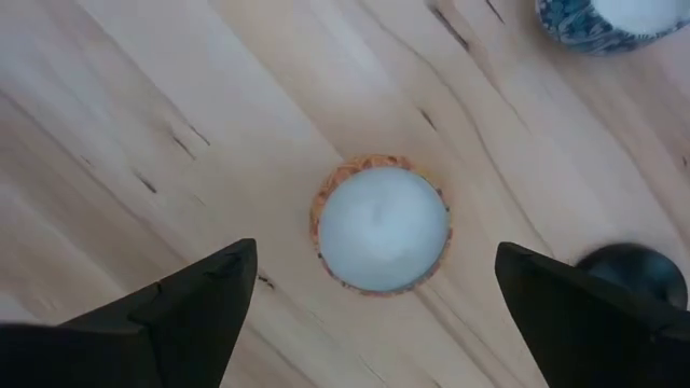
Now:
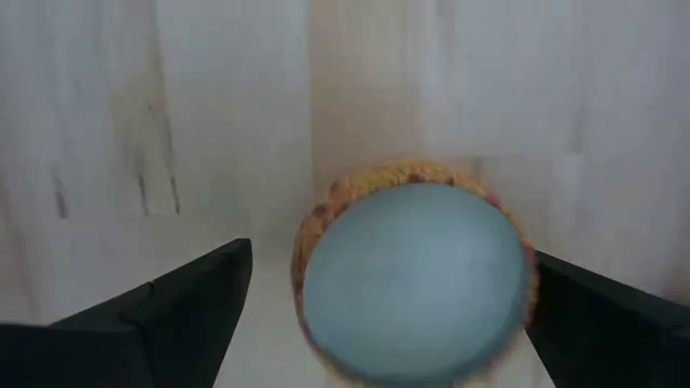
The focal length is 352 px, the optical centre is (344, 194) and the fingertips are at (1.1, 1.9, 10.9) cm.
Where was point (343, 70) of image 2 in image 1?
out of view
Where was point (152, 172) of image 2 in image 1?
[178, 131]
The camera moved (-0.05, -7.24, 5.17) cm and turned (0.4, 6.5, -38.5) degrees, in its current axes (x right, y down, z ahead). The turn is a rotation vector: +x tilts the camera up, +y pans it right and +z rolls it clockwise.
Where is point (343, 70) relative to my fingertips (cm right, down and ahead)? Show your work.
In image 1: out of view, so can't triangulate
Depth by eye ≈ 10.6 cm
Right of the camera = (x - centre x) · depth / focal length = (343 - 344) · 10.6 / 352 = 0.0 cm
Down from the camera = (y - centre y) · depth / focal length = (70 - 194) · 10.6 / 352 = -3.7 cm
Offset = (right, down, depth) - fingertips = (0.0, -3.7, 10.6) - (1.1, 1.9, 10.9) = (-1.1, -5.6, -0.3) cm
Between the fingers? no
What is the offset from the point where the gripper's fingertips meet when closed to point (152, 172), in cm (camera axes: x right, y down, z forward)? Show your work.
In image 1: (178, 131)
Lens distortion: small
Corrected for the turn = (178, 131) rotated by (-0.4, -6.5, 38.5) degrees = (210, 23)
Parallax in y = 23 - 172 = -149 px
Pixels from centre = 23 - 194 = -171 px
Depth = (focal length · move down - pixels from centre · move ahead) / parallax = (352 · (-7.24) - (-171) · 5.17) / (-149) = (-2548.48 - (-884.07)) / (-149) = -1664.41 / (-149) = 11.2 cm
Right of the camera = (x - centre x) · depth / focal length = (152 - 344) · 11.2 / 352 = -6.1 cm
Down from the camera = (y - centre y) · depth / focal length = (172 - 194) · 11.2 / 352 = -0.7 cm
Offset = (right, down, depth) - fingertips = (-6.1, -0.7, 11.2) - (1.1, 1.9, 10.9) = (-7.2, -2.6, 0.3) cm
Between the fingers? no
